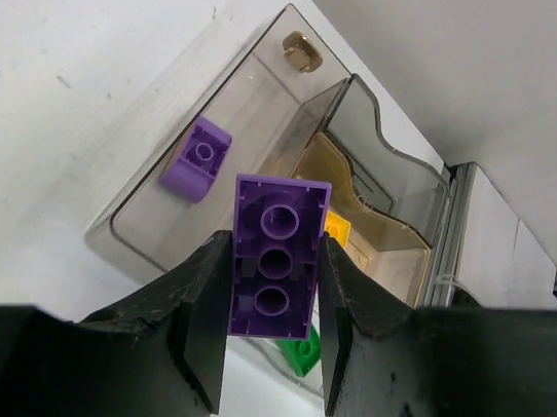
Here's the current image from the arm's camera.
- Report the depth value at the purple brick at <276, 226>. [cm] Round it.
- 14 centimeters
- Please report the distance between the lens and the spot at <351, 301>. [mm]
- 85 millimeters
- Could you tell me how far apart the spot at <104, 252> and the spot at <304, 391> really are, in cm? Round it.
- 19 centimeters
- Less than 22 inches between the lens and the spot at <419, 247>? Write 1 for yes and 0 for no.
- 1
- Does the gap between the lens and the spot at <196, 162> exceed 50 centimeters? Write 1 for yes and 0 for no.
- 0
